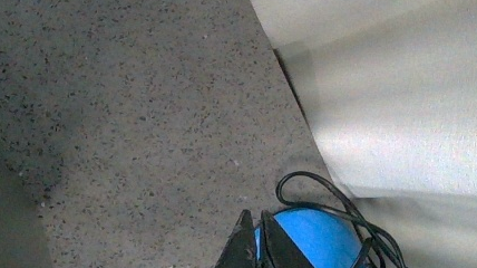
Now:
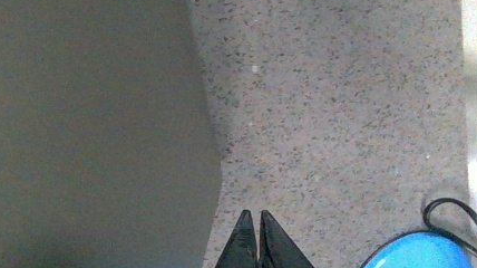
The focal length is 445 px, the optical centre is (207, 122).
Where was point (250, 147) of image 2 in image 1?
[68, 187]
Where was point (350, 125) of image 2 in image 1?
[170, 136]
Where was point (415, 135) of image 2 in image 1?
[243, 125]
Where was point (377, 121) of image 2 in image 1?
[197, 124]
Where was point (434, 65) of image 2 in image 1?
[239, 57]
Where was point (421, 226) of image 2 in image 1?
[281, 205]
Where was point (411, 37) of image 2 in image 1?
[205, 39]
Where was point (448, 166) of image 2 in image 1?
[291, 143]
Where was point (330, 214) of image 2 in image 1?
[179, 224]
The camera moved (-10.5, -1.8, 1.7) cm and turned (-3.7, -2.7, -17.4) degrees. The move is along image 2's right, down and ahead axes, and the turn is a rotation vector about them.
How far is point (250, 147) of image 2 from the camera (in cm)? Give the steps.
In image 1: (68, 187)
Lens distortion: small
With the camera's turn undone = (68, 187) rotated by (3.7, 2.7, 17.4) degrees = (82, 117)
Parallax in x = 82 − 250 = -168 px
Pixels from centre = 82 − 207 = -125 px
Depth = (focal length × move right − pixels from centre × move ahead) ÷ parallax = (445 × (-10.5) − (-125) × 1.7) ÷ (-168) = (-4672.5 − (-212.5)) ÷ (-168) = -4460 ÷ (-168) = 26.5 cm
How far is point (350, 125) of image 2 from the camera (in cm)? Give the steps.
In image 1: (170, 136)
Lens distortion: small
With the camera's turn undone = (170, 136) rotated by (3.7, 2.7, 17.4) degrees = (193, 99)
Parallax in x = 193 − 350 = -157 px
Pixels from centre = 193 − 207 = -14 px
Depth = (focal length × move right − pixels from centre × move ahead) ÷ parallax = (445 × (-10.5) − (-14) × 1.7) ÷ (-157) = (-4672.5 − (-23.8)) ÷ (-157) = -4648.7 ÷ (-157) = 29.6 cm
